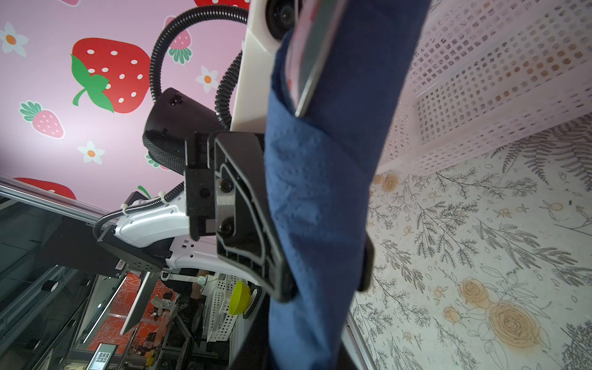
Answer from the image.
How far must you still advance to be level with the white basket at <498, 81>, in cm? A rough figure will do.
29 cm forward.
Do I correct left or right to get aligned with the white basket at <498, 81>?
Easy: right.
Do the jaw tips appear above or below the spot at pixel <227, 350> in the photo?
In the photo, the jaw tips are above the spot at pixel <227, 350>.
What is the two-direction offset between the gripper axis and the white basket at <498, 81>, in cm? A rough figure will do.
You'd move 33 cm right and 7 cm up.
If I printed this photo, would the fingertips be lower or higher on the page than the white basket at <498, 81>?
In the photo, the fingertips appear lower than the white basket at <498, 81>.
